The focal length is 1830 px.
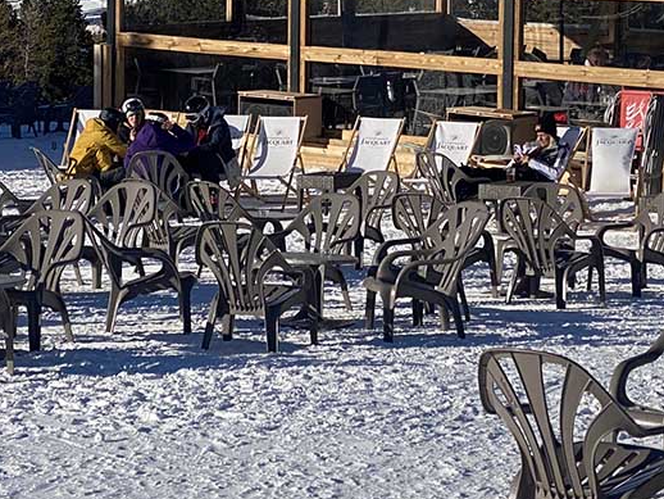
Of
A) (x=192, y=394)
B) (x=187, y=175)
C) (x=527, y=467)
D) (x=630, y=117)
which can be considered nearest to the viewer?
(x=527, y=467)

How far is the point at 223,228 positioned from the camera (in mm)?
9365

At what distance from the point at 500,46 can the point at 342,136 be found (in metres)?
1.87

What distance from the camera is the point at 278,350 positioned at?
9.43 m

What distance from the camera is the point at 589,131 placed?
15.6 m

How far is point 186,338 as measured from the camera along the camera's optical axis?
9739 millimetres

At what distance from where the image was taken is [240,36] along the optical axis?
18.7m

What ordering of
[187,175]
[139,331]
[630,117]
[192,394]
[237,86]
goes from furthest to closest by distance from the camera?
[237,86]
[630,117]
[187,175]
[139,331]
[192,394]

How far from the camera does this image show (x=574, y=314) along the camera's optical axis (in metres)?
10.5

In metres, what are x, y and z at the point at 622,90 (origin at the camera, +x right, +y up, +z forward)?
(2.53, 1.38, 15.88)

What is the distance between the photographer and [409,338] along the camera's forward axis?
32.3ft

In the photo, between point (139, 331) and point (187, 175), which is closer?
point (139, 331)

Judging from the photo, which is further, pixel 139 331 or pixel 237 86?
pixel 237 86

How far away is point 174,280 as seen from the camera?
10072mm

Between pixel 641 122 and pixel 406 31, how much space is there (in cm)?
344

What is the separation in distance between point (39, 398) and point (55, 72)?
2305cm

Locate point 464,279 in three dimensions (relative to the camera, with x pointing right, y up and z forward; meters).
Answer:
(0.85, -0.19, 11.79)

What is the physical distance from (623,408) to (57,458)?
2492 millimetres

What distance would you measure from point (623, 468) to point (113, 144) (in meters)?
8.00

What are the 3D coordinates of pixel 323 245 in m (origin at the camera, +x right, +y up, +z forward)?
(-0.05, 0.02, 10.94)

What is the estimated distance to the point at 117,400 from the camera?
326 inches

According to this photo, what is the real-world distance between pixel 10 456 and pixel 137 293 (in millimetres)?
2862
